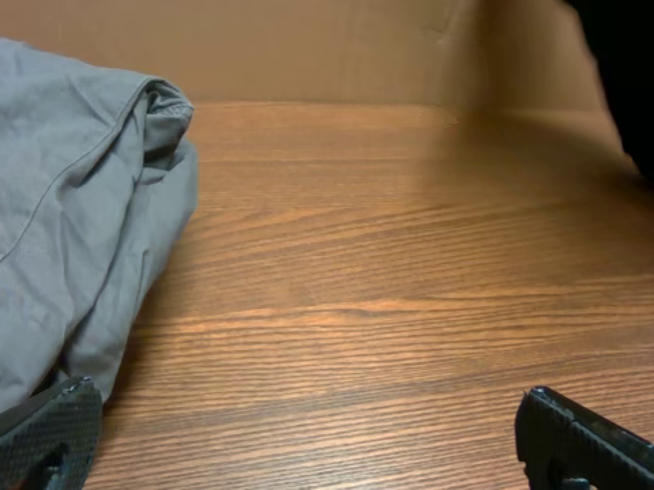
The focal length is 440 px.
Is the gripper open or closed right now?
It is open.
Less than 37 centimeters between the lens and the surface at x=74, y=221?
yes
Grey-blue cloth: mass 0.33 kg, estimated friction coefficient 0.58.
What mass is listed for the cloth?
The cloth's listed mass is 0.33 kg.
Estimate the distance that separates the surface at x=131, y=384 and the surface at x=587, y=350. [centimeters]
They're about 31.8 centimeters apart.
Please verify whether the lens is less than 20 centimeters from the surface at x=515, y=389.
no
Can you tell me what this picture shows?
A gripper's two dark fingers are spread over a brown wood-grain surface, with a crumpled grey-blue cloth on the left, a tan panel at the back and a dark shape at the upper right.
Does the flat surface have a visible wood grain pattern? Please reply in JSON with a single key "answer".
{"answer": "yes"}
